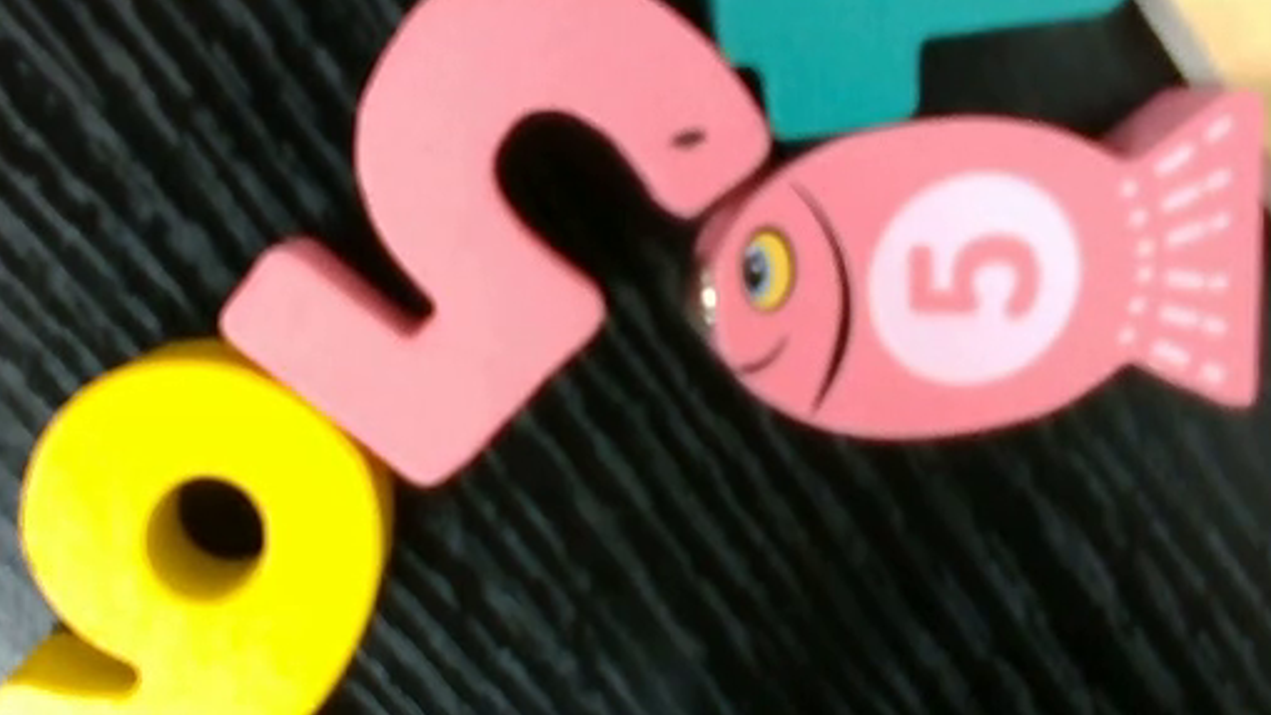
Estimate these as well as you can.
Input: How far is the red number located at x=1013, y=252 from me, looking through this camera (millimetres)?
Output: 103 millimetres
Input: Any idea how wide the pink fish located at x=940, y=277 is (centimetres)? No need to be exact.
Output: 2 centimetres
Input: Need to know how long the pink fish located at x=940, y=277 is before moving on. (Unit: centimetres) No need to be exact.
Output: 4 centimetres
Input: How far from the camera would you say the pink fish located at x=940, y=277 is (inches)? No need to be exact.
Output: 4 inches
